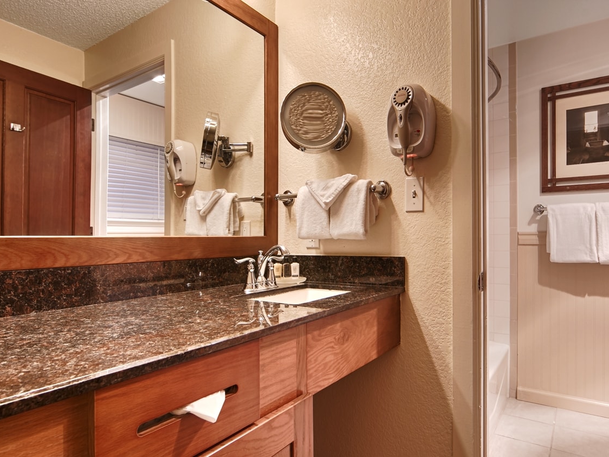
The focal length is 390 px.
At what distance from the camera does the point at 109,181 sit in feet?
3.81

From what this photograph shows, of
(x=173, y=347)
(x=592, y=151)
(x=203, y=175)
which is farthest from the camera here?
(x=592, y=151)

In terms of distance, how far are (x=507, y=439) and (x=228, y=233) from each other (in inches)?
72.4

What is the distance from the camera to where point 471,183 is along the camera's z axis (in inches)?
53.2

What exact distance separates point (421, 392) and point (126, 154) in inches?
51.5

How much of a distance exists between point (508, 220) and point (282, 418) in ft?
7.62

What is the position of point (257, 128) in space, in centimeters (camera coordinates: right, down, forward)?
(-22, -45, 176)

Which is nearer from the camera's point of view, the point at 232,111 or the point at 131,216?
the point at 131,216

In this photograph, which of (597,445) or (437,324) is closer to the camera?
(437,324)

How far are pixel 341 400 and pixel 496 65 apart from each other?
240 cm

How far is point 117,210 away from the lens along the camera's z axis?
119 cm

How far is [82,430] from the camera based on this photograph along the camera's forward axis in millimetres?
540

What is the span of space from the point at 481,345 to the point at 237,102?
133cm

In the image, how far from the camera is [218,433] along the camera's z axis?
2.39ft

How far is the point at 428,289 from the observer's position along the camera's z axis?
4.70 ft

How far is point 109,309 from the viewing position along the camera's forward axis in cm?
102

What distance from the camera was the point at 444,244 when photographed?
1397mm

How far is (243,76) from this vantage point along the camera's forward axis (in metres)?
1.72

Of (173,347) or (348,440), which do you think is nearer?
(173,347)

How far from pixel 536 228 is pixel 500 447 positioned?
1.34 metres

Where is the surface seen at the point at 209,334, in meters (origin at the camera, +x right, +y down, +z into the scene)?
(-0.19, 0.21, 0.75)

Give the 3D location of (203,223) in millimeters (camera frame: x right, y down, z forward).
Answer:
(-395, -19, 1492)

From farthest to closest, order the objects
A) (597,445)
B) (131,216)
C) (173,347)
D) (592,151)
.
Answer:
(592,151) > (597,445) > (131,216) > (173,347)
